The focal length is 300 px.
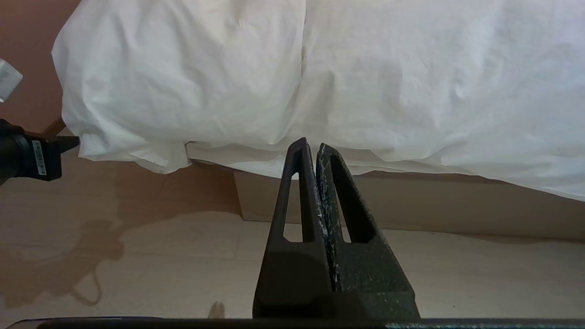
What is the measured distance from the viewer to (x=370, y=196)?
0.788 meters

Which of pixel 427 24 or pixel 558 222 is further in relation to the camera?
pixel 558 222

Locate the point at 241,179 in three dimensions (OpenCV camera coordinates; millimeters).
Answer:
(-140, 38, 775)

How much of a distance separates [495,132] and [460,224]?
494 mm

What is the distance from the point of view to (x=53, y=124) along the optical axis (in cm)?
121.9

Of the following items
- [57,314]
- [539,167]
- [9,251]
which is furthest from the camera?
[9,251]

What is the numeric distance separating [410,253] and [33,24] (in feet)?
5.201

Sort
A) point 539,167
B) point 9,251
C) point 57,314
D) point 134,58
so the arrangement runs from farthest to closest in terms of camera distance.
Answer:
point 9,251 > point 57,314 > point 539,167 > point 134,58

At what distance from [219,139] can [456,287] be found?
0.723m

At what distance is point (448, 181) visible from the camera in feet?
2.361

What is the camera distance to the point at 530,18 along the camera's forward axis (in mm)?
432

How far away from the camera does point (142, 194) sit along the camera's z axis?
98.3 centimetres

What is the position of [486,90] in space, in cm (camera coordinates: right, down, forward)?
(28.7, -11.1, 43.6)

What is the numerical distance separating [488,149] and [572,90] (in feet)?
0.436

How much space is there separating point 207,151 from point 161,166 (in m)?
0.102

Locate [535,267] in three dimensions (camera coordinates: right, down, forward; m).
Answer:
(0.677, 0.289, 0.817)

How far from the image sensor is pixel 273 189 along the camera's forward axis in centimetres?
78.7

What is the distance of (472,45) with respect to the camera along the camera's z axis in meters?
0.433

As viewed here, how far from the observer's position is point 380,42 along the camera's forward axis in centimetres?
43.6

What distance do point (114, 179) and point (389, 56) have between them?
3.308ft

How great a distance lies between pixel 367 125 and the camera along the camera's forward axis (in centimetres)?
47.6

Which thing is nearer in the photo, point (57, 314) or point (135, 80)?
point (135, 80)

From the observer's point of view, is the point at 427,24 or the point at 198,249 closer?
the point at 427,24
